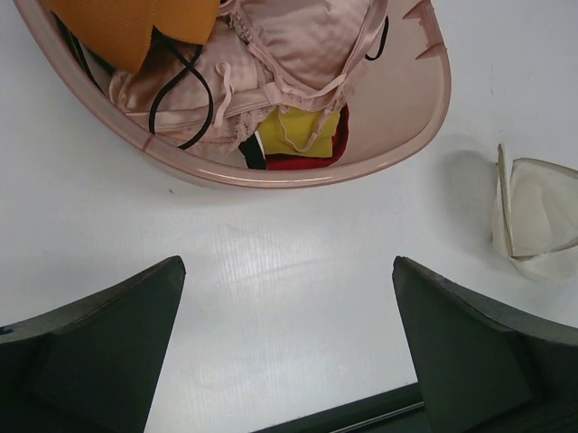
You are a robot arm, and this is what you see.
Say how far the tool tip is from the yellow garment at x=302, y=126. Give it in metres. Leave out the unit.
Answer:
0.232
